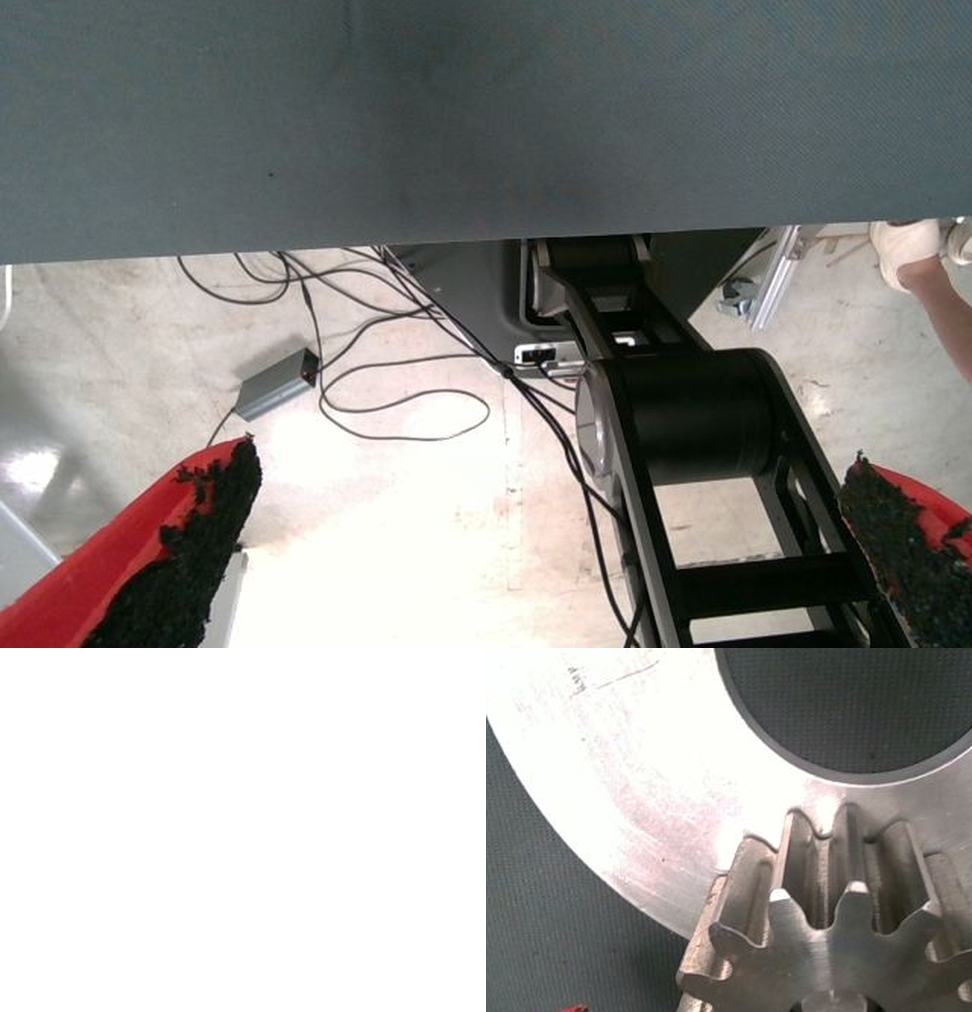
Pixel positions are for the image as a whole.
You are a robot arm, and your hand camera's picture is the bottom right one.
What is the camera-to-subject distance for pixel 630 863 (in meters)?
0.109

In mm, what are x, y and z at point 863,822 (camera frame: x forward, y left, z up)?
(98, -25, 1)

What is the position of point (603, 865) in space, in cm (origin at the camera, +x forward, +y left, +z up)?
(11.0, 2.5, -0.7)

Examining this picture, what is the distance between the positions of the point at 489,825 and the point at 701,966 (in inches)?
2.59

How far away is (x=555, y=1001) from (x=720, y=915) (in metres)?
0.080

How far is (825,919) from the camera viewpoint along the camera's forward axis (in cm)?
7.5

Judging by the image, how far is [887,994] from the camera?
0.246 ft

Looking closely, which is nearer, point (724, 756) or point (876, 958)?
point (876, 958)

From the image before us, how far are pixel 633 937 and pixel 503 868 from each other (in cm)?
3.2

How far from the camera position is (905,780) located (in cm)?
9.4

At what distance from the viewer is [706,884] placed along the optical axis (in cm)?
10.8

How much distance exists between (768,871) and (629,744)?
3.4 centimetres

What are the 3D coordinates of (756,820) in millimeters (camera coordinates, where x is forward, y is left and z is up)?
(101, -5, 2)

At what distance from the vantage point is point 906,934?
71mm

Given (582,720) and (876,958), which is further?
(582,720)

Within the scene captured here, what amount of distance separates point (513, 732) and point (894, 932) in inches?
2.96

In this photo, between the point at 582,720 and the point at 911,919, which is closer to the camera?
the point at 911,919

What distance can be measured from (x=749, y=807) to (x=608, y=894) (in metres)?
0.041

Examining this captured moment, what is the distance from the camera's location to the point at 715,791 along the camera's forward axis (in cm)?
10.0

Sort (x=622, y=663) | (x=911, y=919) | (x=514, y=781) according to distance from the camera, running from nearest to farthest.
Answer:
1. (x=911, y=919)
2. (x=622, y=663)
3. (x=514, y=781)

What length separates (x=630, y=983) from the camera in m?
0.130

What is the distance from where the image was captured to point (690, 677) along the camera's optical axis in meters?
0.093

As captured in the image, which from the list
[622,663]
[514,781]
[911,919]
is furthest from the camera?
[514,781]
